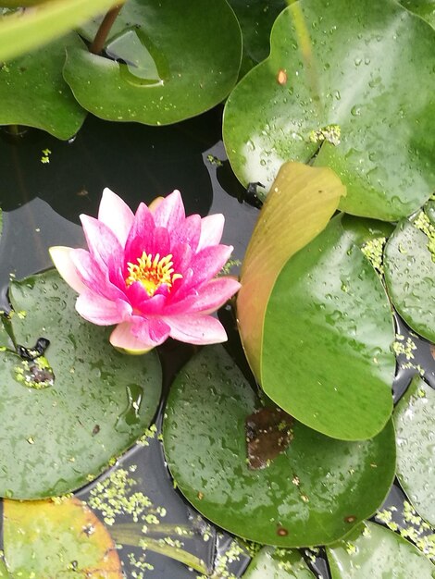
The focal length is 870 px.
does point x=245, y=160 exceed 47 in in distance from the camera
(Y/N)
N.
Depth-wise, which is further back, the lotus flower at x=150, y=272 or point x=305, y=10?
Point x=305, y=10.
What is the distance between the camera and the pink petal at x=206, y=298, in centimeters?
51.5 cm.
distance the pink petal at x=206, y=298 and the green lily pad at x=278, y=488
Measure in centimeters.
12.2 cm.
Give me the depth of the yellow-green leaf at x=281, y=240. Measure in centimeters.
48.9 cm.
